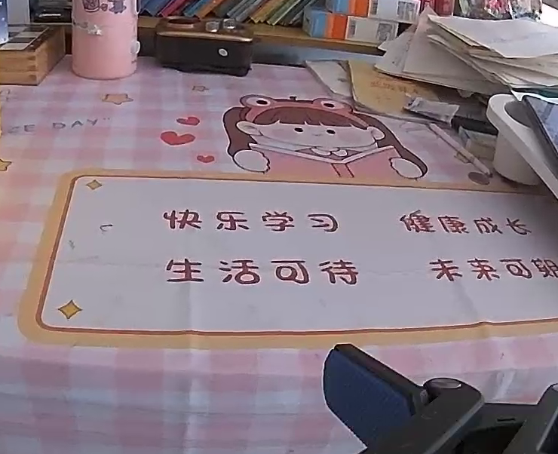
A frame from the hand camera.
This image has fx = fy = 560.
Please tell me the depth of the spot at column 32, row 417 as seen from the camera.
=> about 0.305m
is the camera less than 0.1m away from the spot at column 156, row 419
Return a boolean.
=> false
The spot at column 94, row 176 closer than the spot at column 267, row 416? Return a boolean.
=> false
Along the viewing direction, how far away is the spot at column 484, row 246?
=> about 0.464m
If I'm looking through this camera, how far away is the spot at column 197, row 372?
=> about 0.304m
Could you check if the spot at column 214, row 210 is closer to the camera than 1.1m? Return a boolean.
=> true
